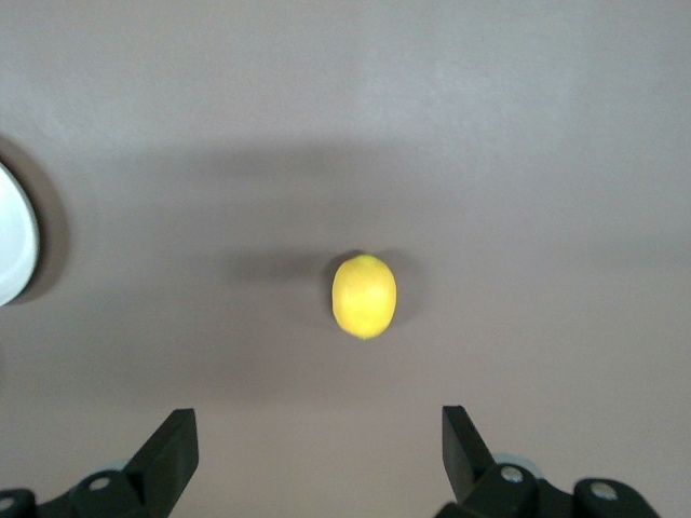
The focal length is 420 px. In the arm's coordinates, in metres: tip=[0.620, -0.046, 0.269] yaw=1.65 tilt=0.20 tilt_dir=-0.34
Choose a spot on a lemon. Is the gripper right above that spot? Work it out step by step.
Lemon: pixel (363, 291)
Spot straight below the gripper: (355, 242)
Offset right in the picture: about 0.009 m
Offset up in the picture: about -0.034 m
Picture right, in the arm's axes = (cos(yaw), sin(yaw)) = (cos(1.65), sin(1.65)) = (-0.079, 0.997)
Picture up, in the arm's axes = (-sin(yaw), cos(yaw)) = (-0.997, -0.079)
Move = offset right * picture right + offset up * picture up = 0.009 * (-0.079, 0.997) + (-0.034) * (-0.997, -0.079) = (0.033, 0.012) m
Target = tip + move = (0.620, -0.046) + (0.033, 0.012) = (0.653, -0.034) m
Distance to move = sqrt(0.033^2 + 0.012^2) = 0.035 m
Lined up (within 0.02 m)? 0.035 >= 0.02, so no
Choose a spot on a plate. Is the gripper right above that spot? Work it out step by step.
Plate: pixel (17, 218)
Spot straight below the gripper: (355, 242)
Offset right in the picture: about -0.346 m
Offset up in the picture: about 0.026 m
Picture right, in the arm's axes = (cos(yaw), sin(yaw)) = (cos(1.65), sin(1.65)) = (-0.079, 0.997)
Picture up, in the arm's axes = (-sin(yaw), cos(yaw)) = (-0.997, -0.079)
Move = offset right * picture right + offset up * picture up = -0.346 * (-0.079, 0.997) + 0.026 * (-0.997, -0.079) = (0.001, -0.347) m
Target = tip + move = (0.620, -0.046) + (0.001, -0.347) = (0.621, -0.393) m
Distance to move = sqrt(0.001^2 + (-0.347)^2) = 0.347 m
Lined up (within 0.02 m)? 0.347 >= 0.02, so no
